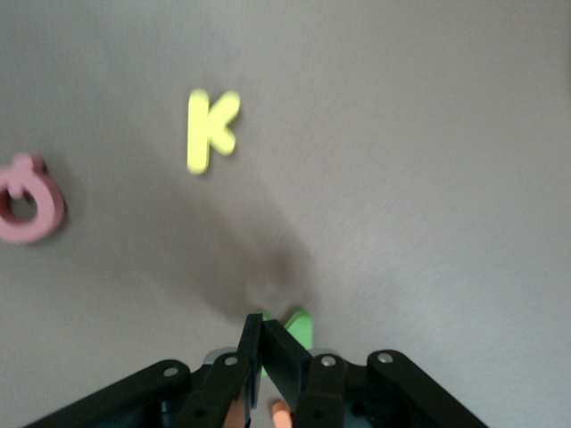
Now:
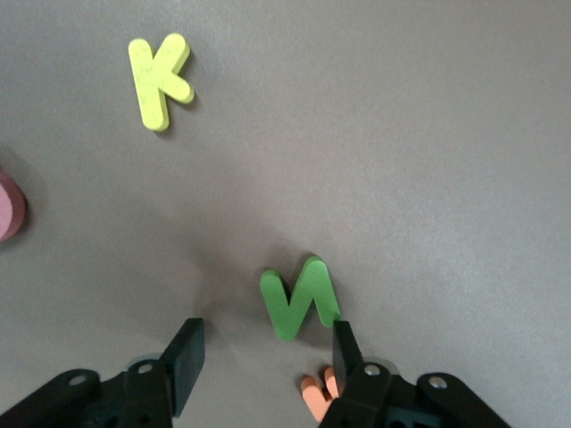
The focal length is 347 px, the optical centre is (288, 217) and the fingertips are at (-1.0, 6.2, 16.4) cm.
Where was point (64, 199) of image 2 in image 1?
[100, 210]
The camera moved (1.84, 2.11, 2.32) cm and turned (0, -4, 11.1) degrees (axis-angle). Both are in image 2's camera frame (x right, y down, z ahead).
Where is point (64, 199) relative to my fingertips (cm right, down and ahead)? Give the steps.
Same point in image 1: (100, 210)
Lens distortion: small
Without the rotation = (100, 210) rotated by (0, 4, -11.1) degrees = (132, 243)
Parallax in x = 132 - 64 = 68 px
Pixels from centre = 132 - 288 = -156 px
Depth = (focal length * move right - pixels from centre * move ahead) / parallax = (347 * 1.84 - (-156) * 2.32) / 68 = (638.48 - (-361.92)) / 68 = 1000.4 / 68 = 14.7 cm
Right of the camera = (x - centre x) * depth / focal length = (64 - 288) * 14.7 / 347 = -9.5 cm
Down from the camera = (y - centre y) * depth / focal length = (199 - 217) * 14.7 / 347 = -0.8 cm
From the fingertips = (right, down, depth) - fingertips = (-9.5, -0.8, 14.7) - (-1.0, 6.2, 16.4) = (-8.5, -7.0, -1.7) cm
Between the fingers? no
